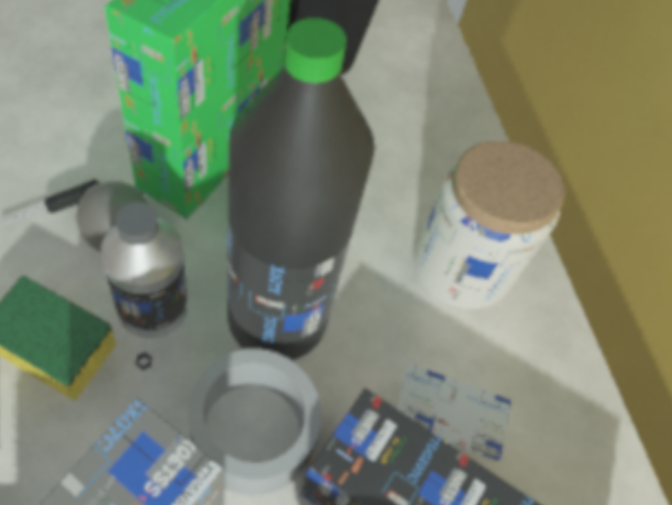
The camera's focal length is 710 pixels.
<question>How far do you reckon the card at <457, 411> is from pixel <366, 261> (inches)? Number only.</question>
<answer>6.0</answer>
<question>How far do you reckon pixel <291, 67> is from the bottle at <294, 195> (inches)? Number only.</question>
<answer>2.9</answer>
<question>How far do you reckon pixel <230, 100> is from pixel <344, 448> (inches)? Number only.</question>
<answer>12.0</answer>
